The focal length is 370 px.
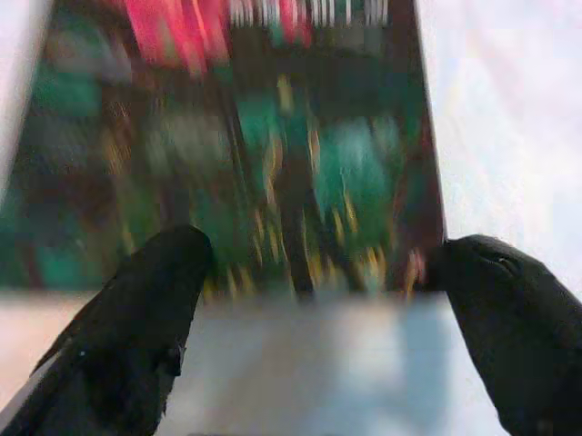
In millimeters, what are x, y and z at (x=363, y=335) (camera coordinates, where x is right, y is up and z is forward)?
(22, -37, 120)

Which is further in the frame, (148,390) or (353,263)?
(353,263)

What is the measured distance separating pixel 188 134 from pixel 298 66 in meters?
0.042

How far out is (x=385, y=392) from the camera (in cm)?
12.1

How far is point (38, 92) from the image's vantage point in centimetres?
11.8

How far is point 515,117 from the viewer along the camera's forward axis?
0.159 metres

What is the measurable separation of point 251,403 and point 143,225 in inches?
2.46

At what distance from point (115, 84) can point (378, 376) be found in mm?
126

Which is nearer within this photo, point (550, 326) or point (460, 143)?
point (550, 326)

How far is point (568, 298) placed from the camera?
0.066m

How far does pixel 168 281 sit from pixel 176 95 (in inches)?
2.70

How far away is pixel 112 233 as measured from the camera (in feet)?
0.345

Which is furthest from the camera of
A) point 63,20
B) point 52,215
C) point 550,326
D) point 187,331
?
point 63,20

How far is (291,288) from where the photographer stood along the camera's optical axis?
0.110 m

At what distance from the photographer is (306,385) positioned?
117 mm

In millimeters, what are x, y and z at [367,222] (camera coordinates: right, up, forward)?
(22, -1, 110)

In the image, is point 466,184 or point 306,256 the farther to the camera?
point 466,184

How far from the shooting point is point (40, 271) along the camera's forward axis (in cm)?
10.5

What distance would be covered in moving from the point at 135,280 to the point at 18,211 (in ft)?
0.210

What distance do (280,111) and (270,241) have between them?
1.64 inches

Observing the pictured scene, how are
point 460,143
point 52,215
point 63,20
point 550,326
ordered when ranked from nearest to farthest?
point 550,326
point 52,215
point 63,20
point 460,143

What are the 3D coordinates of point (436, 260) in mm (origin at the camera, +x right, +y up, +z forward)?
(42, -12, 109)

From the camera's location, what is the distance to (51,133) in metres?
0.113
